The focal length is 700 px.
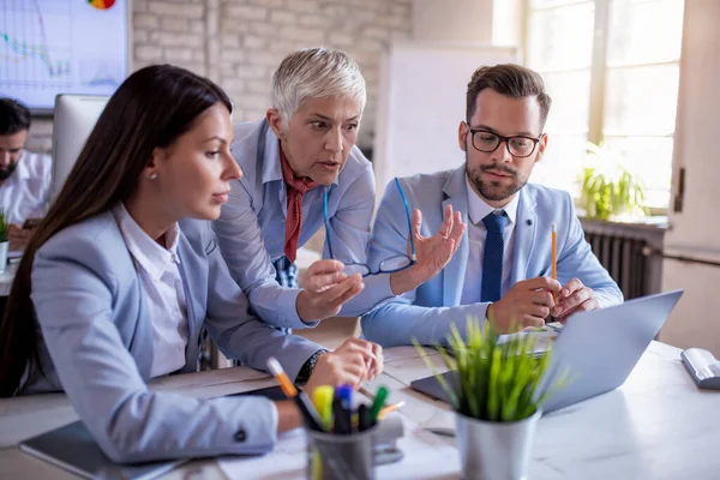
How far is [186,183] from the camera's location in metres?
1.16

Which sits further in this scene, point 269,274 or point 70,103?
point 70,103

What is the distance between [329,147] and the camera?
1.67 metres

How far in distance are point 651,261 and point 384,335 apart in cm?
225

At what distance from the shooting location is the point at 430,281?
1822 mm

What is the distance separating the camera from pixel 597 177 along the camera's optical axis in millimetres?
3547

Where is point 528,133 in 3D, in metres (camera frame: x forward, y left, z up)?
(1.75, -0.42, 0.27)

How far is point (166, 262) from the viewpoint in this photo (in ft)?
4.16

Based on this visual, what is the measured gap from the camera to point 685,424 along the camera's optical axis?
3.68 feet

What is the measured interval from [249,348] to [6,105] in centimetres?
237

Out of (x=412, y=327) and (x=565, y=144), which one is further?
(x=565, y=144)

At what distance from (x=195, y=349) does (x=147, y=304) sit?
0.23 m

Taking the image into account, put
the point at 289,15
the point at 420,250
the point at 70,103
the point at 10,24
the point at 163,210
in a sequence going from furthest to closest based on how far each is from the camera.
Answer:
the point at 289,15 → the point at 10,24 → the point at 70,103 → the point at 420,250 → the point at 163,210

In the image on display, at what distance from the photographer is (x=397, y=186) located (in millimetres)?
1838

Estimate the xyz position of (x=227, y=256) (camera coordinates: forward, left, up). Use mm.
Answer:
(1631, 311, -38)

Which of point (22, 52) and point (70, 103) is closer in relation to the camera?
point (70, 103)

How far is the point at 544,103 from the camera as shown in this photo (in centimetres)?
180

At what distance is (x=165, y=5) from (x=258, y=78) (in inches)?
28.3

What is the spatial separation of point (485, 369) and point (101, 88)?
3884 mm

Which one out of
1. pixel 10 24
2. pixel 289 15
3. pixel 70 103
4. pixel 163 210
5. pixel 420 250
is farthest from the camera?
pixel 289 15

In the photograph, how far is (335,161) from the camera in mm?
1699

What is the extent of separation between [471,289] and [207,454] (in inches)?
41.0

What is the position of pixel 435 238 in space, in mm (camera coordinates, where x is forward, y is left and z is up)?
(1522, -164, 4)
